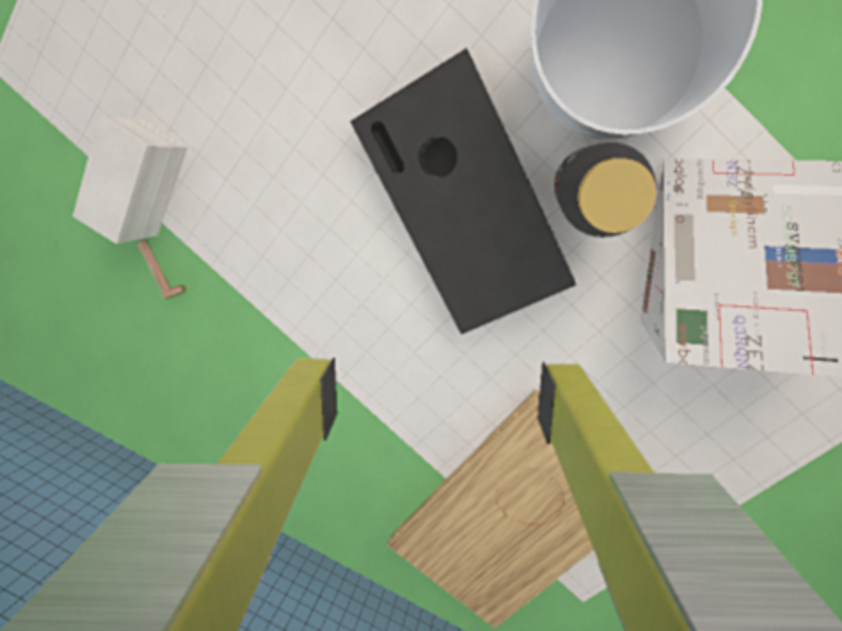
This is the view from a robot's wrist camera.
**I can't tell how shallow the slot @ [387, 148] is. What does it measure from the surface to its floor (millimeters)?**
16 mm.

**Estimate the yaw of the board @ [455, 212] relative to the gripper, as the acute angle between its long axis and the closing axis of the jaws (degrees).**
61°.

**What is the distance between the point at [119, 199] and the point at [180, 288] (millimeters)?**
80 mm.

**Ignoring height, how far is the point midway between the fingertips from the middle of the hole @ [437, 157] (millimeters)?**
89 mm.

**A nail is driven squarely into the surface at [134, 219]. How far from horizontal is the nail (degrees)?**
1°.

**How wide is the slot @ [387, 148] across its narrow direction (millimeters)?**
10 mm.

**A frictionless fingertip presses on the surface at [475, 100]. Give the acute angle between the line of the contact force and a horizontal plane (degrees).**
90°.

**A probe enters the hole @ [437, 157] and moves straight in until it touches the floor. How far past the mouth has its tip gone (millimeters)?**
16 mm.

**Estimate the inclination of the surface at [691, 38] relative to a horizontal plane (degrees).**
1°.

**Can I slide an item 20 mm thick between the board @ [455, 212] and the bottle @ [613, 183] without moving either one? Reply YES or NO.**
NO.

